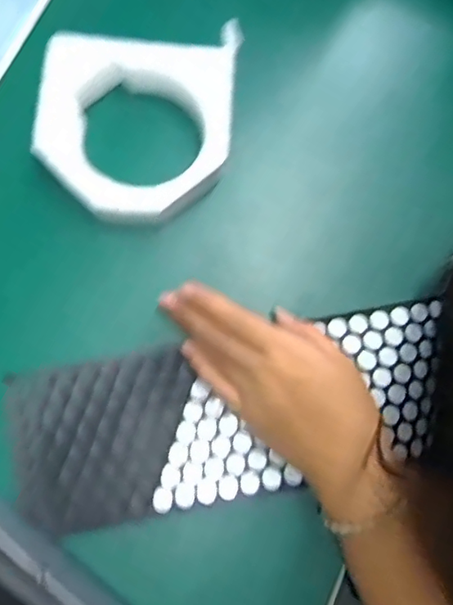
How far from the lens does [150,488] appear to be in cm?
33.5

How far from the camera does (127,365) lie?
0.34 metres

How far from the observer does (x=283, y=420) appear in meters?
0.31

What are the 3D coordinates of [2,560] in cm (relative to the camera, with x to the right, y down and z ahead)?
(-11.7, 13.3, 28.4)

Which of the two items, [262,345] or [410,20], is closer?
[262,345]

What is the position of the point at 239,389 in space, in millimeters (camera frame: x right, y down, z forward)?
(7, 51, 324)

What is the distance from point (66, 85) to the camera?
34.9 centimetres

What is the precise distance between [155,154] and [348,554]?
29.0cm

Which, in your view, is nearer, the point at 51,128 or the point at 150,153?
the point at 51,128

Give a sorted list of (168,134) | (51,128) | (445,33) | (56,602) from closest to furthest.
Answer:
(56,602), (51,128), (168,134), (445,33)

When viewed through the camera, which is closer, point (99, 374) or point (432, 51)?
point (99, 374)

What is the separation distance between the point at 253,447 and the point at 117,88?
0.26 metres

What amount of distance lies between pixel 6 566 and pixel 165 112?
29.6 centimetres

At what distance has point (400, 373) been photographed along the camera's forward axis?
355 mm

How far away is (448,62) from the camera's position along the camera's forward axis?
0.45 metres

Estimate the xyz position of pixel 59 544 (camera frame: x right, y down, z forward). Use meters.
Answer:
(-0.098, 0.141, 0.321)

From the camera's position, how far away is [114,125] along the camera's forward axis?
0.38 m

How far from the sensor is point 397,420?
0.35 m

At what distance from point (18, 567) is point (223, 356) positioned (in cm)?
15.6

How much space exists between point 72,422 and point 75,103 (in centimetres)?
21.0

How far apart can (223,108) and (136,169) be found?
85 mm

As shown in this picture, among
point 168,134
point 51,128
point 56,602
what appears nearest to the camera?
point 56,602

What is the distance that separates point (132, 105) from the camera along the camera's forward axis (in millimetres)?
370
